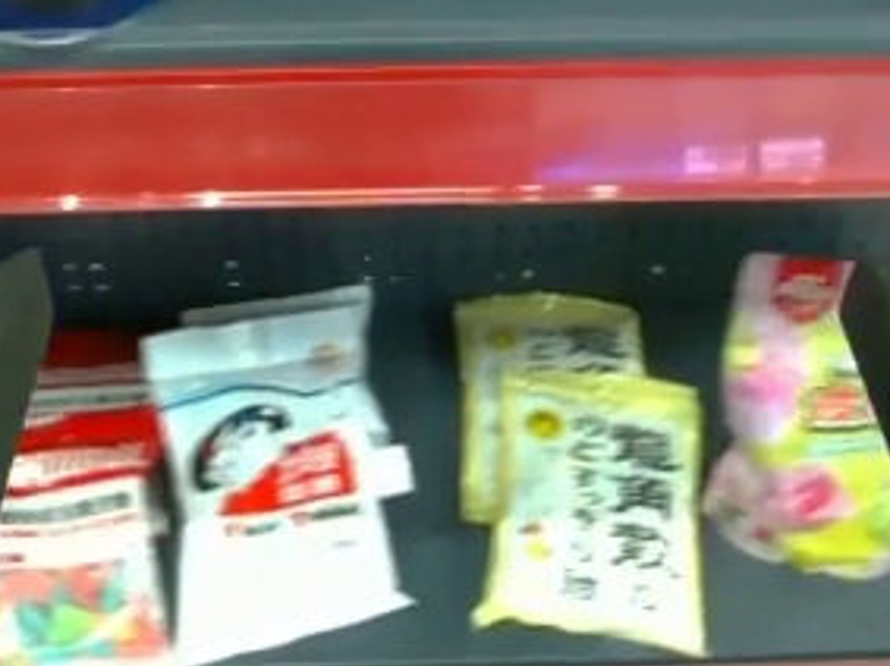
Edge to edge, how wide is the white snack bag @ (284, 573) in centimetres? Answer in JSON.
=> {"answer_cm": 12.0}
In the real world, how long is the white snack bag @ (284, 573) in centimetres? Answer in JSON.
=> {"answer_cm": 20.7}
Along the viewing direction, how far away is the white snack bag @ (284, 573) in centimetres? Answer in JSON.
=> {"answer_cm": 61.5}
